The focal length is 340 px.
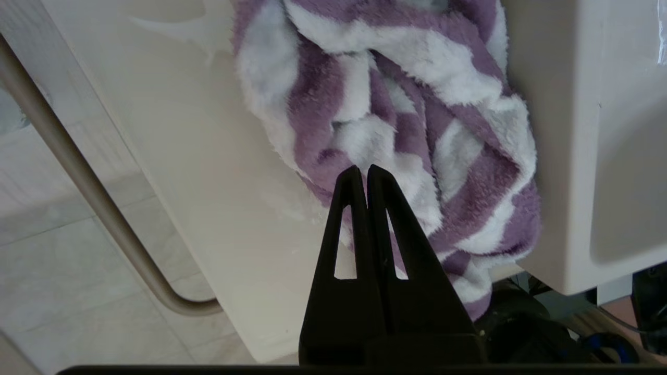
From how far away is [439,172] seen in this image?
19.0 cm

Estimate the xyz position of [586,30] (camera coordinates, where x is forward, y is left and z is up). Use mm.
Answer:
(143, -108, 69)

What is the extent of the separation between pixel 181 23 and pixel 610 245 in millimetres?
280

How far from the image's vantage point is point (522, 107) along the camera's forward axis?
0.171 m

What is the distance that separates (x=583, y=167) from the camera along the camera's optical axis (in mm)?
171

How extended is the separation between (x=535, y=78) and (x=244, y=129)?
0.501ft

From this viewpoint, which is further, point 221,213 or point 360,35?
point 221,213

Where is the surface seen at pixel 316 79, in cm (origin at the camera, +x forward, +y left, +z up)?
(14.2, 0.7, 4.7)

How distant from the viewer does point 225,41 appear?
167mm

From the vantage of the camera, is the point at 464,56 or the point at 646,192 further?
the point at 646,192

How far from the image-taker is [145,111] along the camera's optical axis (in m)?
0.176

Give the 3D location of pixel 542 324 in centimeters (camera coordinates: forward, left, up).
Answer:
(29.7, -18.4, -11.7)

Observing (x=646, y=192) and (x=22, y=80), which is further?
(x=646, y=192)

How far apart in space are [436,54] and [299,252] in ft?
0.478

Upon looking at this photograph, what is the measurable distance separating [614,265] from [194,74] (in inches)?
10.55

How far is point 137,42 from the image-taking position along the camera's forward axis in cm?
16.3

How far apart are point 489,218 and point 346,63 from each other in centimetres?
11.0

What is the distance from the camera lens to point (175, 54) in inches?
6.56

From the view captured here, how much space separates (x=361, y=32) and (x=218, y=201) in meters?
0.125

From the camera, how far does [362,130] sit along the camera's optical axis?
0.501 feet

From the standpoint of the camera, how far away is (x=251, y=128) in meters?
0.188
